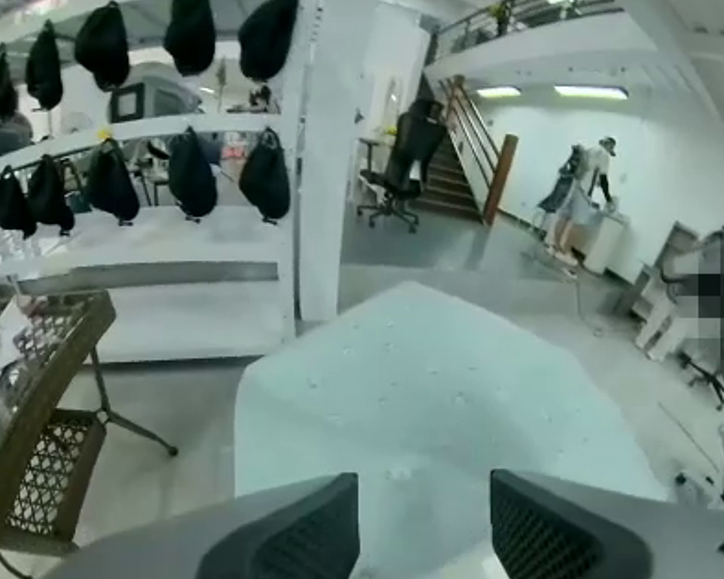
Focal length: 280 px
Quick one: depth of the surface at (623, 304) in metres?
2.34m

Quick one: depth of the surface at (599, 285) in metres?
2.27m

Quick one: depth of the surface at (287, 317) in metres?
1.13m

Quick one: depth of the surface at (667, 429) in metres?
1.01m

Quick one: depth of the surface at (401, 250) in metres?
2.08m

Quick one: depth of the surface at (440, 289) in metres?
1.93m

